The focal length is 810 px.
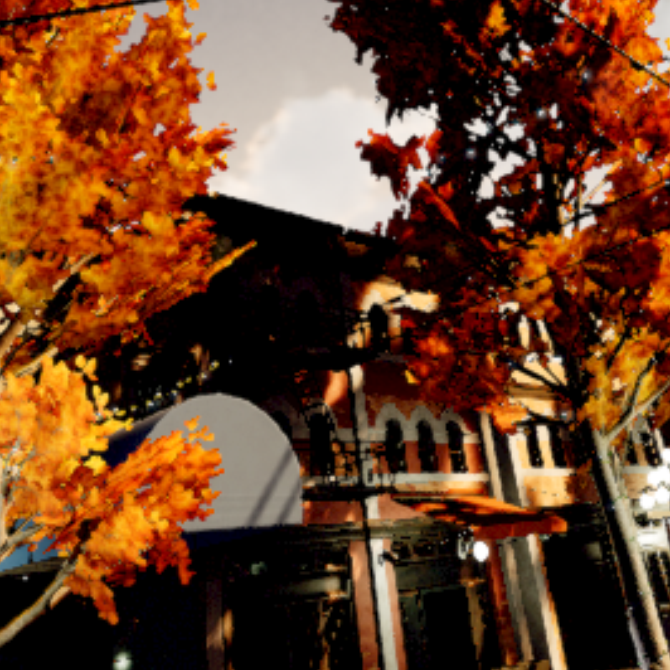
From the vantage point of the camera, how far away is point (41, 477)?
6.32 metres

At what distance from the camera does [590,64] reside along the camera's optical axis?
40.3ft

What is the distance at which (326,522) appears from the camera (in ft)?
51.4

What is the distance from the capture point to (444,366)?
12616 millimetres

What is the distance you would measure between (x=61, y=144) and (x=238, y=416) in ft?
11.1

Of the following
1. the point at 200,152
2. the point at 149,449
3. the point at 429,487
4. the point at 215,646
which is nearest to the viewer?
the point at 149,449

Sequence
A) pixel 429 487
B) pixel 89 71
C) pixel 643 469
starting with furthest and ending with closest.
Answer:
pixel 643 469, pixel 429 487, pixel 89 71

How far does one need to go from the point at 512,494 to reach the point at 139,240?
45.1 feet

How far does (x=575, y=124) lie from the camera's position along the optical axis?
12199 millimetres

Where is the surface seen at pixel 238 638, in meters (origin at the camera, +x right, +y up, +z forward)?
(-1.47, -4.61, 14.10)

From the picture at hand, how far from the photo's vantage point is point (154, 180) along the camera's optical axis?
7.36 meters

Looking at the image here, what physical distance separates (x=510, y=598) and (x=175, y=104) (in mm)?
14121

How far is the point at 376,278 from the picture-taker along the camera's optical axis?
18.4 m

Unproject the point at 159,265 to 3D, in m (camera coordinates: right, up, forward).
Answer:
(-1.54, 0.67, 7.29)

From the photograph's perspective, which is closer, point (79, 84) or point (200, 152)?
point (79, 84)

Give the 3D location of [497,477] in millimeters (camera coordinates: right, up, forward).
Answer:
(3766, -3052, 19139)

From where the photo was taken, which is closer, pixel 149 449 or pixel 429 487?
pixel 149 449

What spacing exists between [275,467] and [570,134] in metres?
7.33

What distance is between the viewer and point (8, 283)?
6941 mm

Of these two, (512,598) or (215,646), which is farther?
(512,598)

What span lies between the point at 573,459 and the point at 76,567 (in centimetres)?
1657

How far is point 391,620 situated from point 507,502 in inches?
169

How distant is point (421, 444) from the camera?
18240mm
